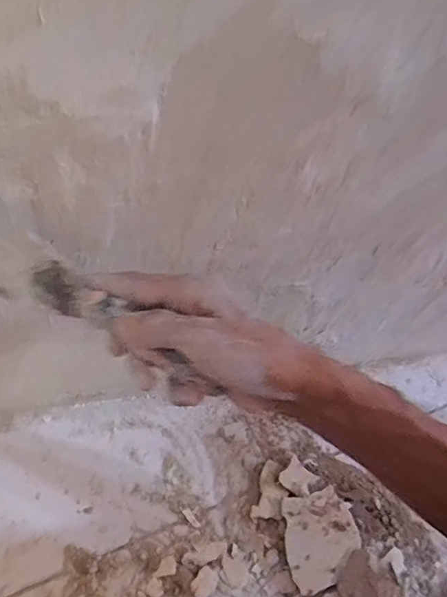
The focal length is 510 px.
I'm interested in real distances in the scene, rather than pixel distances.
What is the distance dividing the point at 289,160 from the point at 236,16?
113mm

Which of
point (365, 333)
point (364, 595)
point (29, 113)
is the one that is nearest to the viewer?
point (29, 113)

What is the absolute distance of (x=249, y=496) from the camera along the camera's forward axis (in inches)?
24.25

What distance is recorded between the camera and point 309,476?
0.637 meters

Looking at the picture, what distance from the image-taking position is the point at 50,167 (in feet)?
1.041

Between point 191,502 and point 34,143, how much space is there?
455 millimetres

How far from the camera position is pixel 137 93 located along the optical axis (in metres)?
0.298

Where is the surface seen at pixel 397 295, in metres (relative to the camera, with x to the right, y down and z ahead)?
(0.197, 0.002, 0.627)

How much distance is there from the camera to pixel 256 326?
0.305m

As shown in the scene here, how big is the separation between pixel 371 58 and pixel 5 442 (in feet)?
1.718

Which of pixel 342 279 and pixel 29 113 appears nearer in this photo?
pixel 29 113

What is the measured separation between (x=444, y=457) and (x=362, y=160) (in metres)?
0.216

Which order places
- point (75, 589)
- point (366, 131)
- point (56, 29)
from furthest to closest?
1. point (75, 589)
2. point (366, 131)
3. point (56, 29)

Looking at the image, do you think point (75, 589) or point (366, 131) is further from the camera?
point (75, 589)

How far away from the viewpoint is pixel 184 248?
0.427 metres

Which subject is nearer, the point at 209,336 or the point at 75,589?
the point at 209,336

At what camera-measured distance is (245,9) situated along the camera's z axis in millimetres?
287

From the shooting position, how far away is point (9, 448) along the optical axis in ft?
1.877

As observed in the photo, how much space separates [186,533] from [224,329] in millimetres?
374

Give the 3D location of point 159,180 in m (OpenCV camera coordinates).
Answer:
(-0.044, -0.077, 0.357)

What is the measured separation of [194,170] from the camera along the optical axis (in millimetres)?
362

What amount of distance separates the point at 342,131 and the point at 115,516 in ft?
1.501

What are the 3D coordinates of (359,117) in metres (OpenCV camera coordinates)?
(0.085, -0.114, 0.367)
